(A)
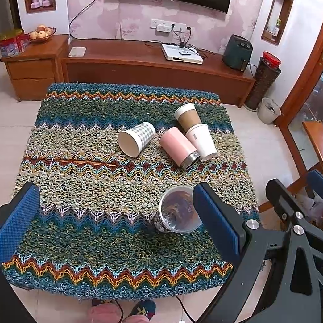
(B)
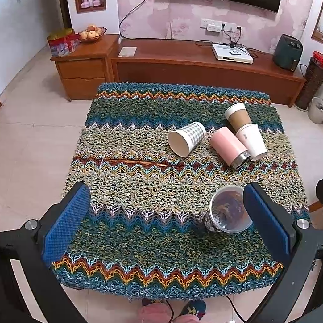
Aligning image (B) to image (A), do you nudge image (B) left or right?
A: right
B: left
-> B
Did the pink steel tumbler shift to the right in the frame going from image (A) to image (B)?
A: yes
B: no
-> A
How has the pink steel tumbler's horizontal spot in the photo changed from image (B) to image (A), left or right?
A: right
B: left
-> B
